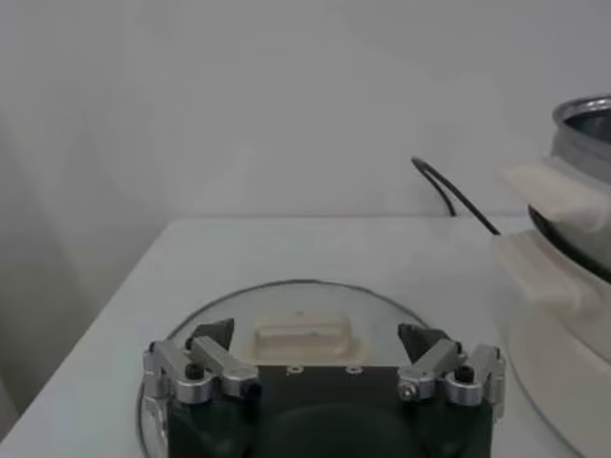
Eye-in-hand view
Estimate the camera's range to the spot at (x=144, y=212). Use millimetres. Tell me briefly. From where the picture was taken, the spot at (x=144, y=212) is about 651 mm away.
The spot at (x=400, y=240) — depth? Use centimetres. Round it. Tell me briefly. The camera sees the spot at (x=400, y=240) at a depth of 57 cm.
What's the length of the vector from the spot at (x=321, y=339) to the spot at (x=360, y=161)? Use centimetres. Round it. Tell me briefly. Measured in 3D, the distance from the spot at (x=321, y=339) to the spot at (x=360, y=161) is 34 cm.
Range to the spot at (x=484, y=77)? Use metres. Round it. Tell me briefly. The range from the camera to the spot at (x=484, y=77) is 0.55 m.
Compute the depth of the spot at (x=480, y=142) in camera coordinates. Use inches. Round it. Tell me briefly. The distance between the lens and the spot at (x=480, y=142) is 23 in.
